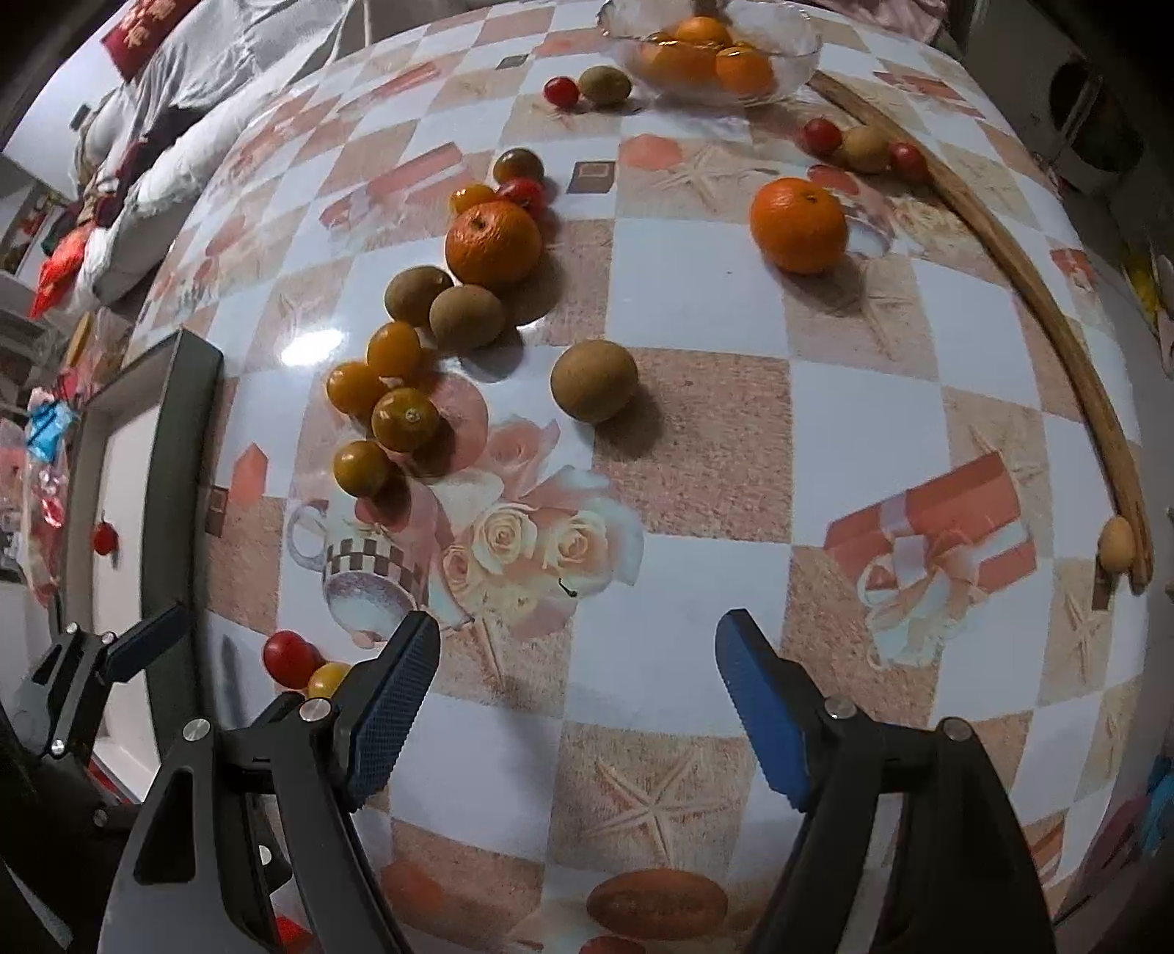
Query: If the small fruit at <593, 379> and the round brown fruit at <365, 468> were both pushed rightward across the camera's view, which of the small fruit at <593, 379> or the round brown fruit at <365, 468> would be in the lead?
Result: The small fruit.
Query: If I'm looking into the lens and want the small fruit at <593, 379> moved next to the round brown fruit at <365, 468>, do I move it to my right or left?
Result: Right.
